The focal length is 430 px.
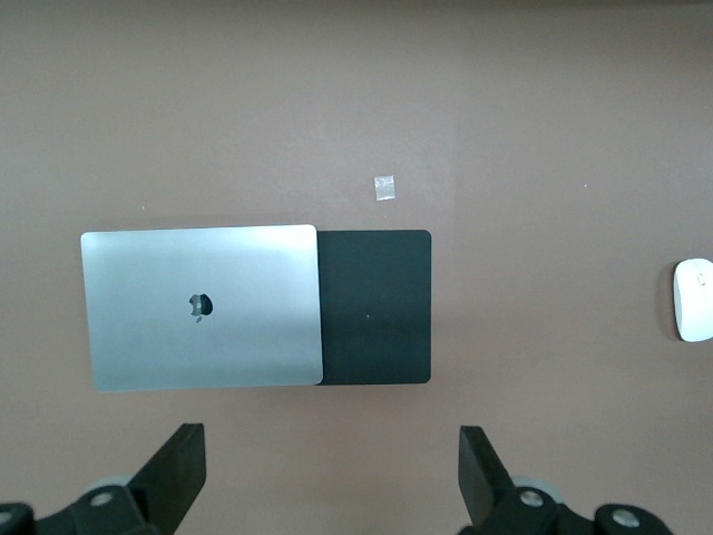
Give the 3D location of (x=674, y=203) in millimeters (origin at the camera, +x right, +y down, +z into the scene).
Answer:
(418, -92, 568)

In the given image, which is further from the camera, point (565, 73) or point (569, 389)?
point (569, 389)

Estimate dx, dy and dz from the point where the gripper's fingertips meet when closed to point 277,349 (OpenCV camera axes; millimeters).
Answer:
(-97, 39, 401)

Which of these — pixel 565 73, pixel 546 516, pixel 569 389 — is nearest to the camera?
pixel 546 516

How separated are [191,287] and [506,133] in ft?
1.483

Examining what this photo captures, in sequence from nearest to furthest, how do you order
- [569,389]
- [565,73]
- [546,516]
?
[546,516], [565,73], [569,389]

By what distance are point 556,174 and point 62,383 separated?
0.714 metres

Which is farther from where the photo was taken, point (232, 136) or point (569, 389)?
point (569, 389)

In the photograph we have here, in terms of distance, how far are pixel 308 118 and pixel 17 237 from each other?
0.409 meters

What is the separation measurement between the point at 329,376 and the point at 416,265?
188mm

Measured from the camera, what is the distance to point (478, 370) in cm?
58.6

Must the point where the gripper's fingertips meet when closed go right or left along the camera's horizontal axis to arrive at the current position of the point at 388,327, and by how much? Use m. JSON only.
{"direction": "right", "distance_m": 0.048}

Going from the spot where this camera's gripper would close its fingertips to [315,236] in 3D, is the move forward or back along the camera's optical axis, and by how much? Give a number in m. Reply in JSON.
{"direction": "forward", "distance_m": 0.390}

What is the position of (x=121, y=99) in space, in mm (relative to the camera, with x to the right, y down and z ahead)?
(-301, -218, 541)

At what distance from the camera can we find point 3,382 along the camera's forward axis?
1.889 feet

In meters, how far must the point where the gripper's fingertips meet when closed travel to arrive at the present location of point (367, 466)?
0.480

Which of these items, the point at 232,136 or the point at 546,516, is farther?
the point at 232,136

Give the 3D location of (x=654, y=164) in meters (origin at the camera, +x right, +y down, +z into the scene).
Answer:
(0.387, -0.142, 0.562)

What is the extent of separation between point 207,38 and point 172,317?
13.99 inches

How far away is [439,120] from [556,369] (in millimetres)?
369

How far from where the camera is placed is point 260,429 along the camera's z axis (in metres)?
0.589

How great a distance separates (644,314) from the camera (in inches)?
22.95

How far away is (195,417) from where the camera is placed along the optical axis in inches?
23.04

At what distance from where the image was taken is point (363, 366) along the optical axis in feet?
1.903

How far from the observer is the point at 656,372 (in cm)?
59.1

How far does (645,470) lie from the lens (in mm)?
605

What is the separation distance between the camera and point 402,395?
1.926 feet
